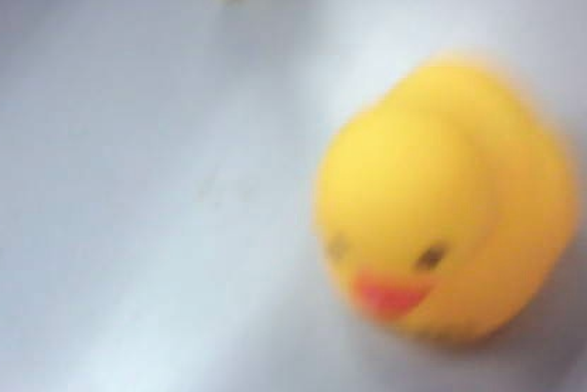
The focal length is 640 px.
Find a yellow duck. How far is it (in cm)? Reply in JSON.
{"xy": [444, 200], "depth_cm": 9.1}
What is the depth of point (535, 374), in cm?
11.2
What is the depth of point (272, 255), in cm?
14.7
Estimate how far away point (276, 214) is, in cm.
15.2
